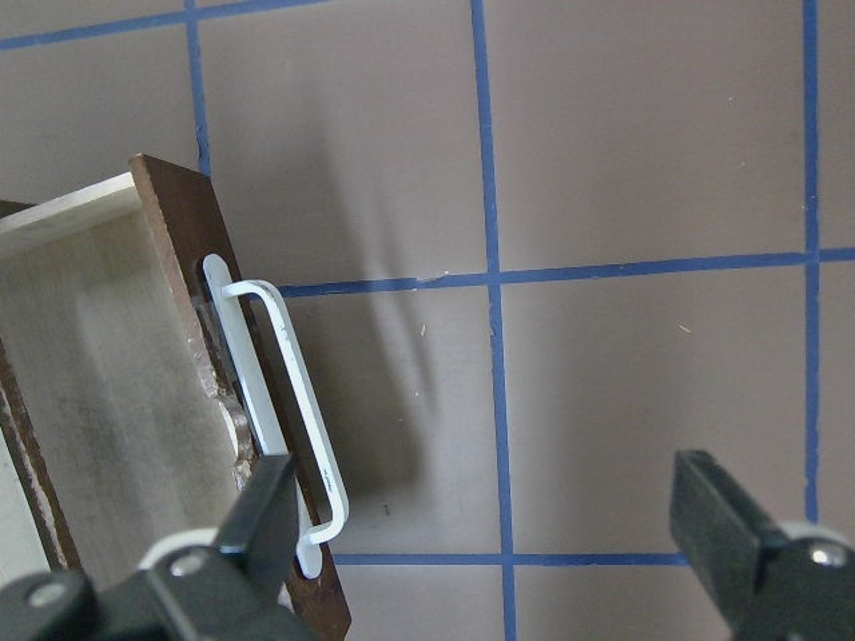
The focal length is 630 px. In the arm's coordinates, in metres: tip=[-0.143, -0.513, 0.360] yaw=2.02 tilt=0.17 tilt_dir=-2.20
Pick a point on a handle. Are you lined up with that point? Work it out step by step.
Handle: pixel (227, 293)
Where the gripper would land: (498, 342)
Offset right in the image ≈ -0.157 m
Offset up in the image ≈ 0.043 m
Image right, in the arm's axes = (cos(yaw), sin(yaw)) = (cos(2.02), sin(2.02)) = (-0.434, 0.901)
Image up, in the arm's axes = (-sin(yaw), cos(yaw)) = (-0.901, -0.434)
Move = offset right * image right + offset up * image up = -0.157 * (-0.434, 0.901) + 0.043 * (-0.901, -0.434) = (0.029, -0.160) m
Target = tip + move = (-0.143, -0.513) + (0.029, -0.160) = (-0.114, -0.673) m
Length of the move = sqrt(0.029^2 + (-0.160)^2) = 0.163 m
Lined up (within 0.02 m)? 0.163 >= 0.02, so no
